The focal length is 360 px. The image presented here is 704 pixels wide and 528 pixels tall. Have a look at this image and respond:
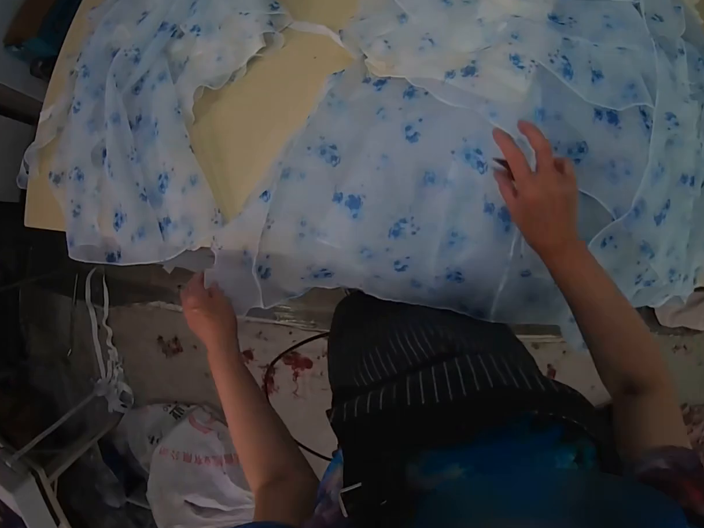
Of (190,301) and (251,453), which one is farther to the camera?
(190,301)

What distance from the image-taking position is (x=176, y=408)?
4.260 feet

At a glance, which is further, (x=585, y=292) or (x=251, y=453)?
(x=251, y=453)

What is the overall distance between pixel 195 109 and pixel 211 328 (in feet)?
1.284

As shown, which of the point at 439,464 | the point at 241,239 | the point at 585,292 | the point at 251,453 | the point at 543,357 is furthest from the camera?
the point at 543,357

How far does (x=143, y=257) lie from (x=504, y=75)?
65.8cm

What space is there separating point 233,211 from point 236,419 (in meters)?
0.320

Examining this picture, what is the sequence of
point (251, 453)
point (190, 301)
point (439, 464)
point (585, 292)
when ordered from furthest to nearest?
1. point (190, 301)
2. point (251, 453)
3. point (585, 292)
4. point (439, 464)

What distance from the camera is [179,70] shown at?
0.529 meters

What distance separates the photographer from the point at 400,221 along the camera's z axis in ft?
1.612

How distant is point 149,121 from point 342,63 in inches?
14.40

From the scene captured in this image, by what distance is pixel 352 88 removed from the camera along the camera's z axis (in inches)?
20.84

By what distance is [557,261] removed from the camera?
35.8 centimetres

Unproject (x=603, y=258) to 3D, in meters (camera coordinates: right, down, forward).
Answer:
(0.387, -0.005, 0.450)

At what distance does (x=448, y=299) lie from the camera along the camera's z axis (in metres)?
0.608

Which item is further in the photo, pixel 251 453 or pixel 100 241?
pixel 100 241

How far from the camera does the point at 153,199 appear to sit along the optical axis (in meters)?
0.564

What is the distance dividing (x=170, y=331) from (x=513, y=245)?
1338 millimetres

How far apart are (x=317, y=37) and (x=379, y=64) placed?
0.540 feet

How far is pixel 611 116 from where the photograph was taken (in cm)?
37.0

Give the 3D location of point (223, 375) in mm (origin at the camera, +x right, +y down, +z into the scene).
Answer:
(-172, 146, 431)

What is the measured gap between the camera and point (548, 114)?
0.389 meters

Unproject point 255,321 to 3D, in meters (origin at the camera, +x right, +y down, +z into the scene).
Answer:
(-0.372, 0.220, 1.323)
